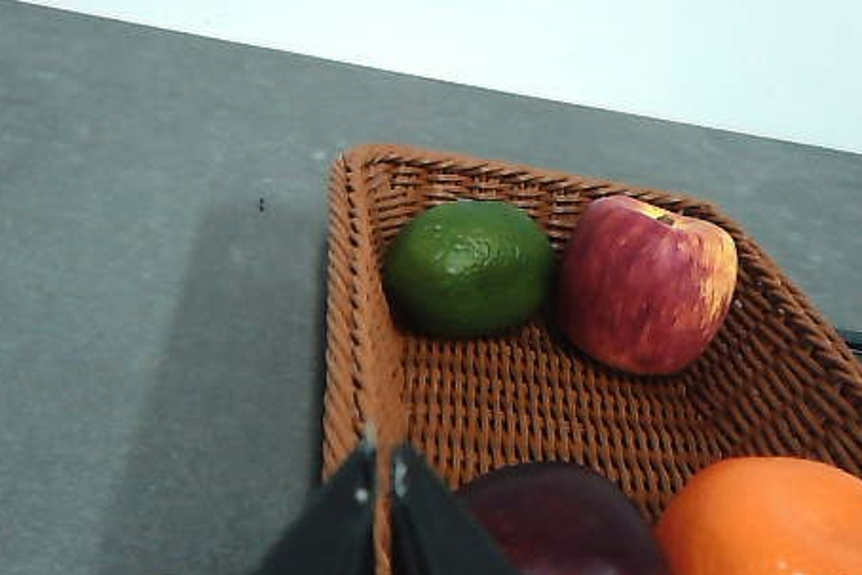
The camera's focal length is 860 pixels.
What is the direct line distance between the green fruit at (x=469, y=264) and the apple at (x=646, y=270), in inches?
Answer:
Close to 2.7 inches.
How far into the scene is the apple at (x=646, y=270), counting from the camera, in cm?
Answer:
Approximately 34.0 centimetres.
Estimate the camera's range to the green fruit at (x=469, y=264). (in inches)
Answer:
I'd say 13.5 inches.
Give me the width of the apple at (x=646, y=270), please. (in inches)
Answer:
Close to 2.7 inches.
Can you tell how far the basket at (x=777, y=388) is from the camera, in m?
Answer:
The camera is 0.336 metres from the basket at (x=777, y=388).
